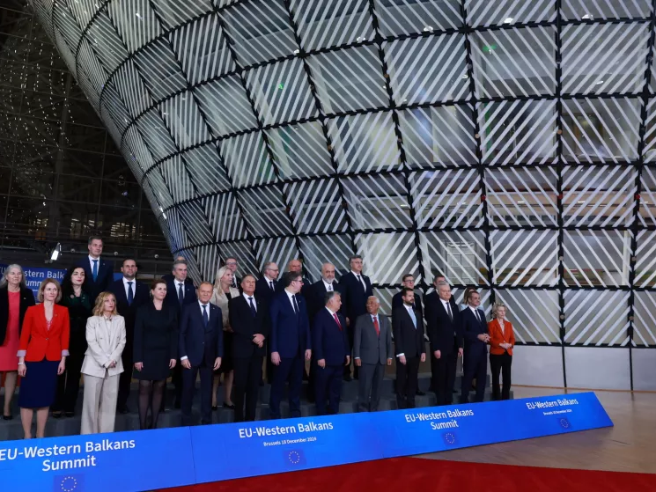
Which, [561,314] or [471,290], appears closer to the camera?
[471,290]

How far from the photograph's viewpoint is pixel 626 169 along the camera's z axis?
14.3m

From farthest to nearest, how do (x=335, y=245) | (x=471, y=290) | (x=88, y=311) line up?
(x=335, y=245) > (x=471, y=290) > (x=88, y=311)

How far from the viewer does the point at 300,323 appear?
27.3 feet

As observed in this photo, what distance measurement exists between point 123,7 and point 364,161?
9024 mm

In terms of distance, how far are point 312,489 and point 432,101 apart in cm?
1149

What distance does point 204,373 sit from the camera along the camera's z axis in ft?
24.7

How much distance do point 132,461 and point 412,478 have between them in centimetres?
282

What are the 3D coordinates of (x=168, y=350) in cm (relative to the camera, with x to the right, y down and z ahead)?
(-193, 127, 703)

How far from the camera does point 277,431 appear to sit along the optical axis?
6386 millimetres

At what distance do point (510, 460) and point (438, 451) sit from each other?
2.89 feet

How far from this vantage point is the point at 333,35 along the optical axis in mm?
15208

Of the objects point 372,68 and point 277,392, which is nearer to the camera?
point 277,392

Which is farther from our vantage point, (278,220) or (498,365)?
(278,220)

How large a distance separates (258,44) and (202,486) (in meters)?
13.2

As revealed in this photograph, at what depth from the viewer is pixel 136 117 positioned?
2076cm

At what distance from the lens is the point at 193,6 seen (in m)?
16.5

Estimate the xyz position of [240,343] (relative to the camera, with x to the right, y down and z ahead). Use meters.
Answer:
(-1.15, 1.29, 7.71)

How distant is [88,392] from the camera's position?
6473 mm

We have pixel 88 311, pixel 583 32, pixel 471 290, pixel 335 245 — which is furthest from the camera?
pixel 335 245

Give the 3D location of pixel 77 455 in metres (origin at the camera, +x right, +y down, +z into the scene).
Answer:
(-2.26, 1.90, 5.25)

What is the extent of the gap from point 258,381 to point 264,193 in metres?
10.7

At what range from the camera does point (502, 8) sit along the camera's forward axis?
45.6 feet
